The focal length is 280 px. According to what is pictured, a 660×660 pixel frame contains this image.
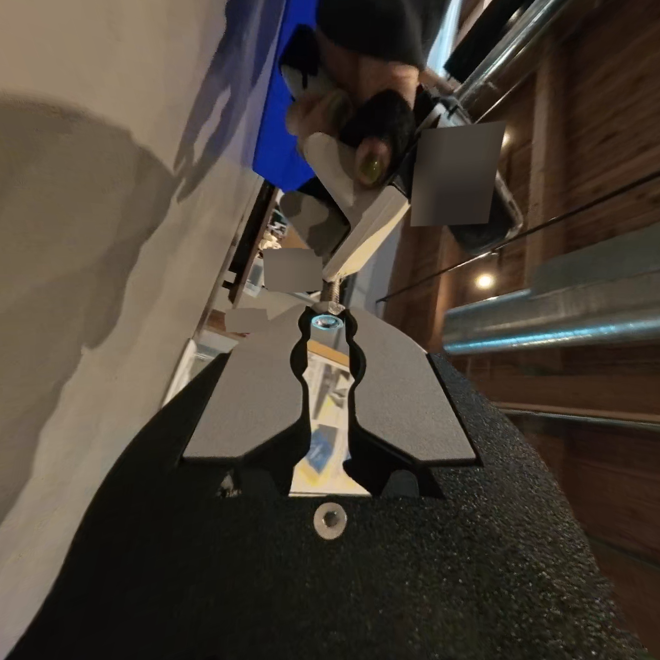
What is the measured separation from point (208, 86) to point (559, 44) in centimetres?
560.5

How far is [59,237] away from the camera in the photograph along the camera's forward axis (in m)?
0.076

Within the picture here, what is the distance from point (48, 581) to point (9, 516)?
132 millimetres

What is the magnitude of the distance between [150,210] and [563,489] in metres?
3.029

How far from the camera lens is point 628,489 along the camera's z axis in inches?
72.13

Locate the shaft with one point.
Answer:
(330, 291)

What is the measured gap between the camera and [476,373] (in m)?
3.090

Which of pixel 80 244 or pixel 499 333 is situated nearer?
pixel 80 244

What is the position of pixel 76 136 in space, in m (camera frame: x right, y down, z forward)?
(-0.063, -0.048, 0.068)

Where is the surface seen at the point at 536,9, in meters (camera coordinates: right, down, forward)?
(2.411, -3.748, 3.234)

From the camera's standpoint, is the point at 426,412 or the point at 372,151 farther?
the point at 372,151

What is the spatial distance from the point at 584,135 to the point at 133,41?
14.682 ft

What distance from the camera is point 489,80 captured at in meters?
3.992

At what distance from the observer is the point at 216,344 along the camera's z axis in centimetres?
374.6

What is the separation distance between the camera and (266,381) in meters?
0.083

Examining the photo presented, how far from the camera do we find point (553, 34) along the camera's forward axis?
11.379ft

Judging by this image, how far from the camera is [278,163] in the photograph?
388 millimetres

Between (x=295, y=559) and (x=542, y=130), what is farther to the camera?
(x=542, y=130)
